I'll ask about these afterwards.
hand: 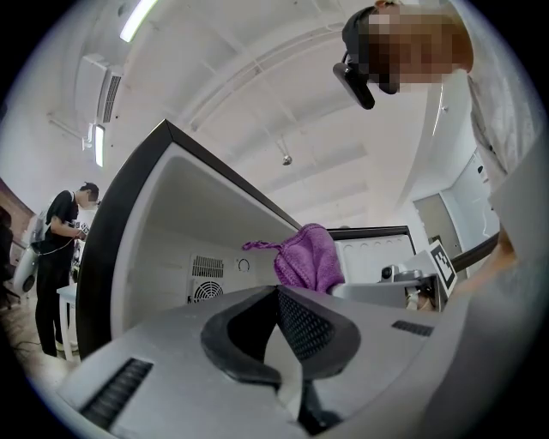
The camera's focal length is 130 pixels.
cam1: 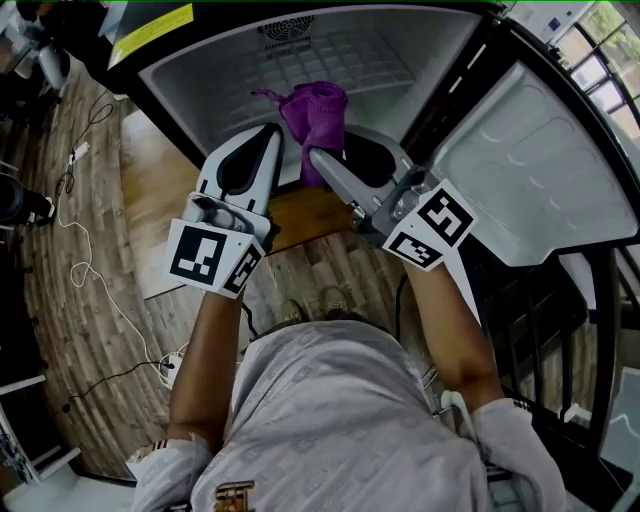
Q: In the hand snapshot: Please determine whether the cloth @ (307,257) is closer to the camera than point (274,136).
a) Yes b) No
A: a)
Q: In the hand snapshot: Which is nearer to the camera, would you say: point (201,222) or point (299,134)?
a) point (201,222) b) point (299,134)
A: a)
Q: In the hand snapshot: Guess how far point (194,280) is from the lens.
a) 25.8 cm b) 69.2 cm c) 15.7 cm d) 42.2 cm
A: a)
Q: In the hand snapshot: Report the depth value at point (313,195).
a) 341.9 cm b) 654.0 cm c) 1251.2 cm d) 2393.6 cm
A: a)
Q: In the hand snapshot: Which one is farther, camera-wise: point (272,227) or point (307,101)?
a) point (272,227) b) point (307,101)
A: b)
